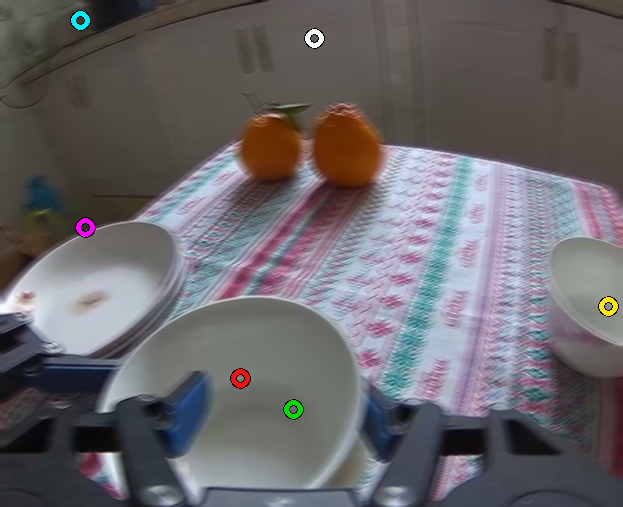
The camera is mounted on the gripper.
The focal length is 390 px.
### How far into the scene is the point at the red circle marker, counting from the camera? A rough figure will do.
around 17 cm

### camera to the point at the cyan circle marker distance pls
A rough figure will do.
around 118 cm

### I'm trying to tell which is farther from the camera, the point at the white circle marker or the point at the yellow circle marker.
the point at the white circle marker

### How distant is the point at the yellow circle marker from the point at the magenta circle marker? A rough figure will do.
around 191 cm

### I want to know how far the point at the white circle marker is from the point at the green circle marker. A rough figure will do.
around 103 cm

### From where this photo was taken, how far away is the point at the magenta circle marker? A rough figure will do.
around 164 cm

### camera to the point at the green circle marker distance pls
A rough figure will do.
around 16 cm

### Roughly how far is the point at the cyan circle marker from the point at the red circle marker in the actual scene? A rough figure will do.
around 168 cm

